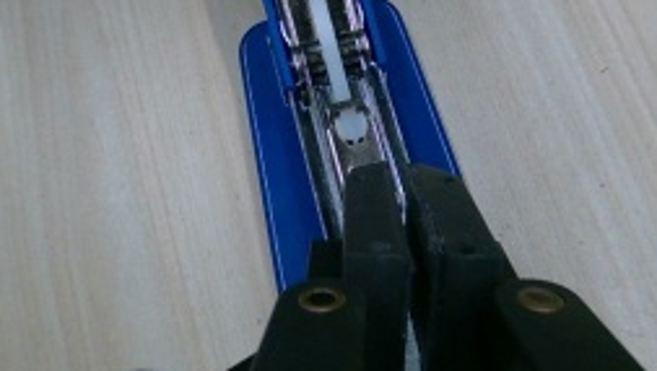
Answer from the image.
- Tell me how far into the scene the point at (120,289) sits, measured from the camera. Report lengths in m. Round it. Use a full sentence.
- The point at (120,289) sits 0.16 m from the camera.
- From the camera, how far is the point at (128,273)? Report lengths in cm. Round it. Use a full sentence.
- From the viewpoint of this photo, the point at (128,273) is 16 cm away.
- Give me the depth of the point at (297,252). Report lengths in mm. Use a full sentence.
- From the viewpoint of this photo, the point at (297,252) is 145 mm away.
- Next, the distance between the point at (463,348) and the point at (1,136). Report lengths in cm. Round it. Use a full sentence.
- The 3D distance between the point at (463,348) and the point at (1,136) comes to 15 cm.
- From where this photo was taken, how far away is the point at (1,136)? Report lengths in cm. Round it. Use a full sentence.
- The range from the camera to the point at (1,136) is 17 cm.
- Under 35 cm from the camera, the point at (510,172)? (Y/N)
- Y
